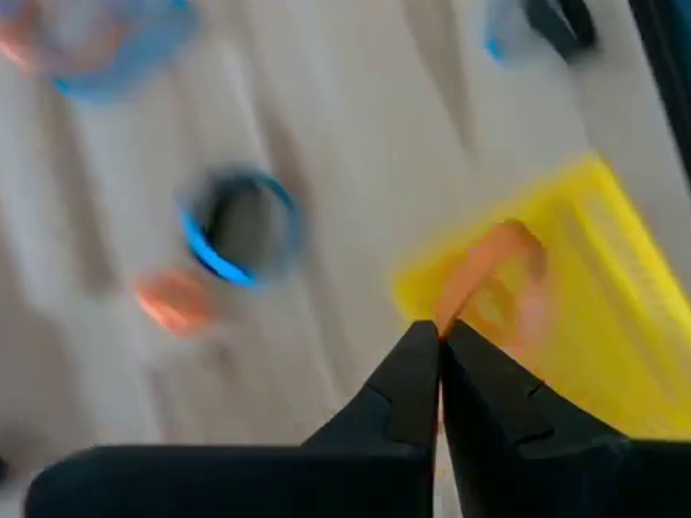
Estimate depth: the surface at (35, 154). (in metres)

0.267 m.

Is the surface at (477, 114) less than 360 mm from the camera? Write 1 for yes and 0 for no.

1

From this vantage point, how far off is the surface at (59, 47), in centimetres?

27.1 cm.

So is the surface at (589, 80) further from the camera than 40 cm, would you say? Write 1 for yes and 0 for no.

0

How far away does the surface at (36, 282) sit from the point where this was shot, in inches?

10.3 in.

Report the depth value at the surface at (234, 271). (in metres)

0.245 m.

